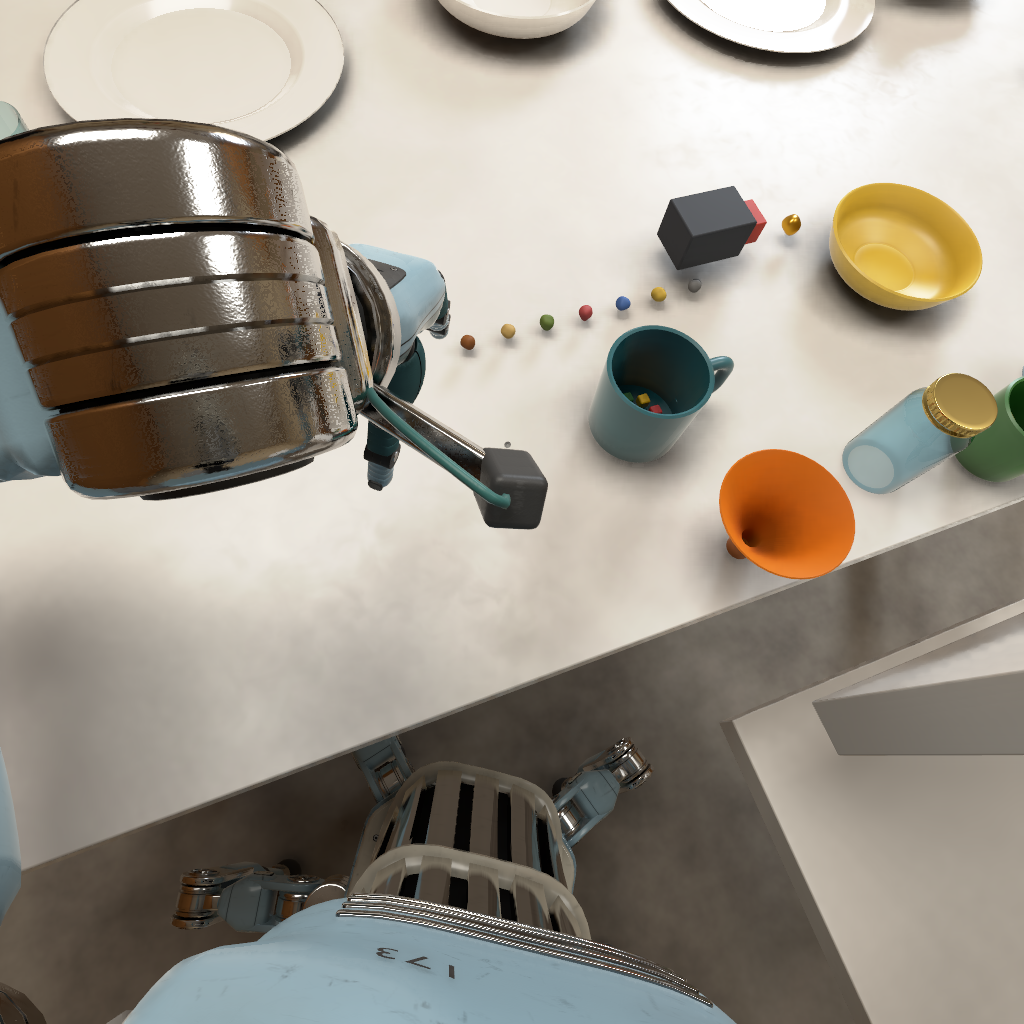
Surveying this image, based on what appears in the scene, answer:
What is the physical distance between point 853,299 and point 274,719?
2.242ft

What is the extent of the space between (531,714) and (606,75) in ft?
3.322

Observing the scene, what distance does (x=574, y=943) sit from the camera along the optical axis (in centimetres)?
33.4

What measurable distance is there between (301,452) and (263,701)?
0.387 metres

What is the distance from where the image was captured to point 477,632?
1.622 feet

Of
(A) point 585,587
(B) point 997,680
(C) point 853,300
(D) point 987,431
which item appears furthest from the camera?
(C) point 853,300

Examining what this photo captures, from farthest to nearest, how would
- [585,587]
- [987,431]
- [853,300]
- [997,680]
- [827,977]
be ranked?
[827,977] > [853,300] > [987,431] > [585,587] > [997,680]

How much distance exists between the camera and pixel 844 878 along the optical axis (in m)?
0.673

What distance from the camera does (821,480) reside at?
0.481 metres

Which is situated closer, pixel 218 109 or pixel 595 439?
pixel 595 439

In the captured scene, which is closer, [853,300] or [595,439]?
[595,439]

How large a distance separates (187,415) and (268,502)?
0.421 metres

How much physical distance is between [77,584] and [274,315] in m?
0.464

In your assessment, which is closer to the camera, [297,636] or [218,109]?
[297,636]

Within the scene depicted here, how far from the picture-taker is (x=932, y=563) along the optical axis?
137.7cm

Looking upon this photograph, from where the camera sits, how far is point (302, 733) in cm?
45.6

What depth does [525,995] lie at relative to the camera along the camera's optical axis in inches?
9.52

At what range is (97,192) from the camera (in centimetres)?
11.0

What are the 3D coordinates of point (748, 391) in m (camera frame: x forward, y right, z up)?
(0.602, 0.229, 0.116)

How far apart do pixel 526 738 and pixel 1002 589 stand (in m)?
1.099

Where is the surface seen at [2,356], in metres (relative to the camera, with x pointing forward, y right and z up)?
(0.147, -0.120, 0.037)

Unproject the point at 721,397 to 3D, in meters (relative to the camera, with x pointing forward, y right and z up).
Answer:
(0.597, 0.201, 0.110)

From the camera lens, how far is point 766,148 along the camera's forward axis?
2.395ft
